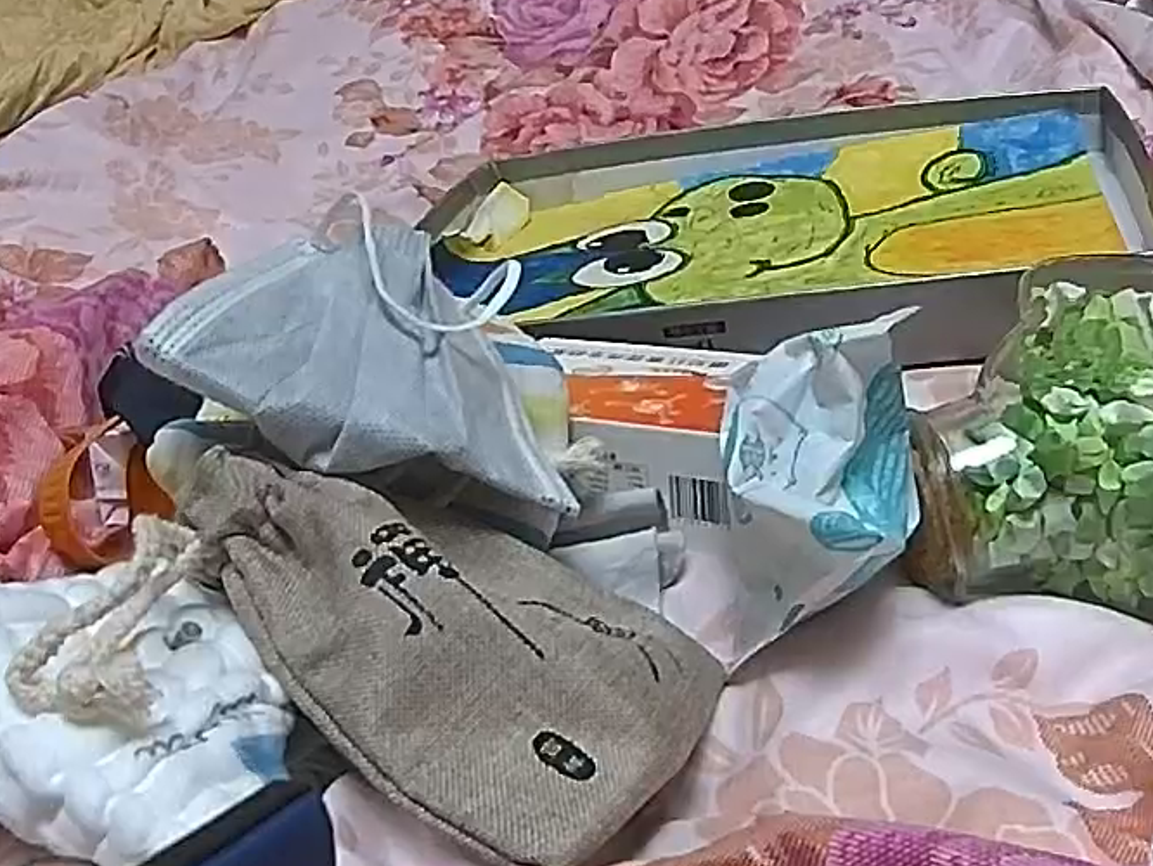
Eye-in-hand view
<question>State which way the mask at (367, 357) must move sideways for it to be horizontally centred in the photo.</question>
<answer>right</answer>
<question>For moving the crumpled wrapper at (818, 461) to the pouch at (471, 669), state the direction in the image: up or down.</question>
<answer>down</answer>
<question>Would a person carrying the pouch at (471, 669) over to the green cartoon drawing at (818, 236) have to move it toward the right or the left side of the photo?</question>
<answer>right</answer>
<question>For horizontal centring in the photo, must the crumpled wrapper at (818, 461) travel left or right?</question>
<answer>left</answer>
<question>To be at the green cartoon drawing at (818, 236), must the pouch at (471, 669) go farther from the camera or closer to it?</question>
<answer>farther</answer>
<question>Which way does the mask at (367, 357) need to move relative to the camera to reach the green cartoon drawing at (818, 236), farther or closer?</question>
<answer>farther</answer>
